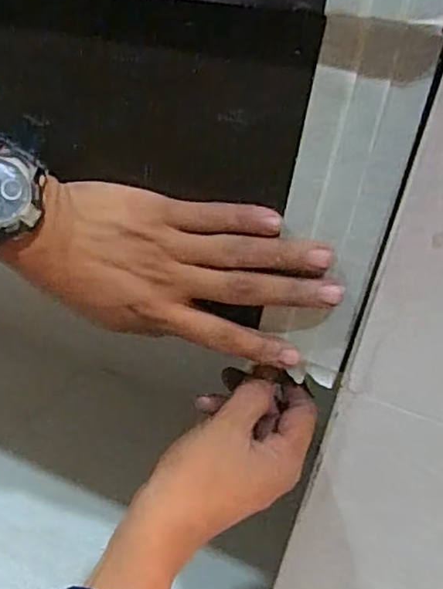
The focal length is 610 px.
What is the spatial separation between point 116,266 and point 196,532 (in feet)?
0.528

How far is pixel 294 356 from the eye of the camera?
37.1cm

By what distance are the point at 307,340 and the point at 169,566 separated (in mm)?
154

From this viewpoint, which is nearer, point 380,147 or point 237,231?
point 380,147

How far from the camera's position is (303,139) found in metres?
0.322

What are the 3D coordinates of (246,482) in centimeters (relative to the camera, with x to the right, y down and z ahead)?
(1.3, 11.2, 35.5)

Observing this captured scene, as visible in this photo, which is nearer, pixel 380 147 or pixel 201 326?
pixel 380 147

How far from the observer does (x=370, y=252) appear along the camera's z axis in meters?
0.333

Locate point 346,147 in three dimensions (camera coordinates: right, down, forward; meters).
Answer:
(0.058, -0.069, 0.317)

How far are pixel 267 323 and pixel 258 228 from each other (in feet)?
0.201

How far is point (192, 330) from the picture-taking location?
36.3 centimetres

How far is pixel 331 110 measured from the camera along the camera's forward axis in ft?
1.021

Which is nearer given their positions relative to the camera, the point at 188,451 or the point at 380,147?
the point at 380,147

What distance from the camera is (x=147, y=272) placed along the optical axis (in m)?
0.353

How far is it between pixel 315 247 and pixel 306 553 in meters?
0.234

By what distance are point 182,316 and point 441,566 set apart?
0.771ft

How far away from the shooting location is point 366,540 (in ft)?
1.356

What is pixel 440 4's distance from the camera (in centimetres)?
26.7

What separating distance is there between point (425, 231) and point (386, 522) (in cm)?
19.8

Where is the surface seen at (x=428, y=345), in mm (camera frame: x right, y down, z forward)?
(107, 29, 340)

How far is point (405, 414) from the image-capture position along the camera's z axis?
361 millimetres
